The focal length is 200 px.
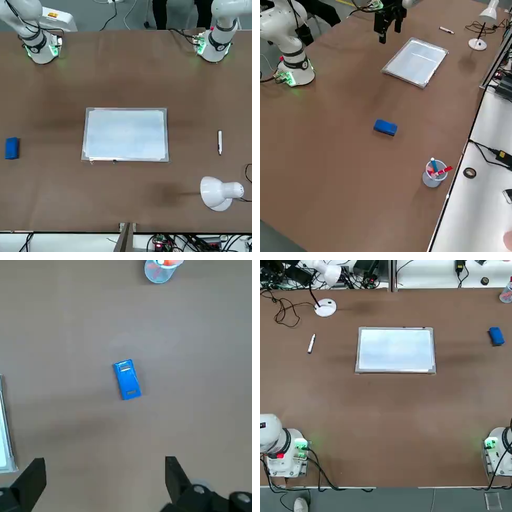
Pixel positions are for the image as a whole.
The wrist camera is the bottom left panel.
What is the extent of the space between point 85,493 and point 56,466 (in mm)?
125

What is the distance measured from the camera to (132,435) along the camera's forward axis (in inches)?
24.30

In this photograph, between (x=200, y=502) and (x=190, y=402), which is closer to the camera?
(x=200, y=502)

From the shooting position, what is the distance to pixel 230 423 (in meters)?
0.63

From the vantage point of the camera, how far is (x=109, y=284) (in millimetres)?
576

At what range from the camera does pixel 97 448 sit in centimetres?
61.6

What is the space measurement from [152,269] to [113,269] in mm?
114

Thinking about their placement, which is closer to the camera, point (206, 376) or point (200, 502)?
point (200, 502)

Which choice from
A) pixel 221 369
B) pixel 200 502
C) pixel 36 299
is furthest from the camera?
pixel 221 369

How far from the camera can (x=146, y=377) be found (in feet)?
1.98

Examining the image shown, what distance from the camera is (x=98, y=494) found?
2.066 ft

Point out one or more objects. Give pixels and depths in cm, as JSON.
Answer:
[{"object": "eraser", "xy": [126, 379], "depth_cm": 56.8}]

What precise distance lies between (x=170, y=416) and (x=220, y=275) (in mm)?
432

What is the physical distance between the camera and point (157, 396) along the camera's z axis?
0.61m

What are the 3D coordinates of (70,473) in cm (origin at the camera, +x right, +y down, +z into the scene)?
(-17.2, 27.1, 61.9)

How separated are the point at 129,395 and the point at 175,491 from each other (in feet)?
1.52

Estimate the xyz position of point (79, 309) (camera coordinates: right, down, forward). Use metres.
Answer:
(-0.132, -0.221, 0.578)

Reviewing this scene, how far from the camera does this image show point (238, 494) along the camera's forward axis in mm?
94
